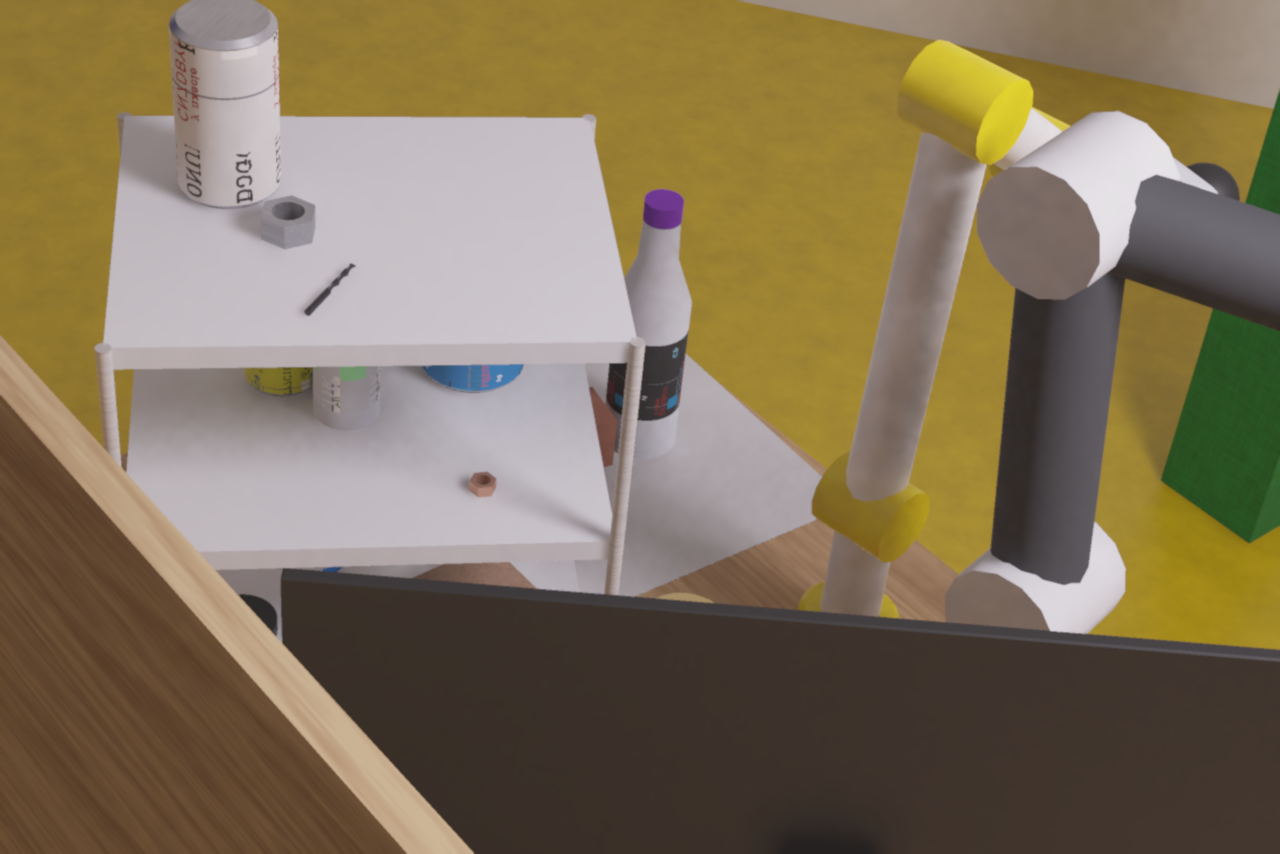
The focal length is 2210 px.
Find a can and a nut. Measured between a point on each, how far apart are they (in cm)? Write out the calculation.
Can: at (226, 102), depth ≈ 136.3 cm
Nut: at (288, 222), depth ≈ 138.0 cm
Difference in the image plane ≈ 8.1 cm
Depth difference = 138.0 - 136.3 = 1.7 cm
Straight-line distance = √(difference in the image plane² + depth difference²) = √(8.1² + 1.7²) = 8.3 cm
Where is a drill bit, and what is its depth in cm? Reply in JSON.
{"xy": [327, 291], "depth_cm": 134.8}
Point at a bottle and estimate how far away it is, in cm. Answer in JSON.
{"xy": [657, 325], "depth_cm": 170.9}
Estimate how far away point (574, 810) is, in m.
1.100
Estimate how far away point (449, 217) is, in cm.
143.0
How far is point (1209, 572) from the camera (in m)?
2.867
